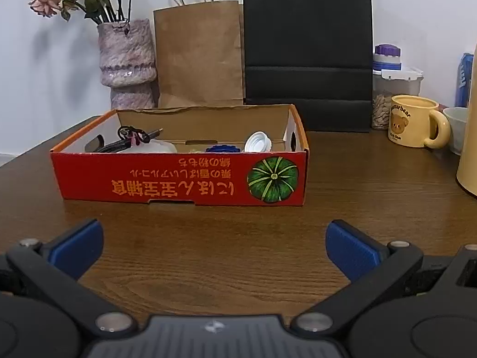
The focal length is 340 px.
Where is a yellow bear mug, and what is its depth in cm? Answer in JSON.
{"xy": [412, 113], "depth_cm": 53.0}
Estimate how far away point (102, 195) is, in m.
0.428
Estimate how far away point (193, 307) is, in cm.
25.5
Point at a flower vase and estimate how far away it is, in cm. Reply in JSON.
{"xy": [126, 44], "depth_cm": 71.1}
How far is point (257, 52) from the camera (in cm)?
65.5
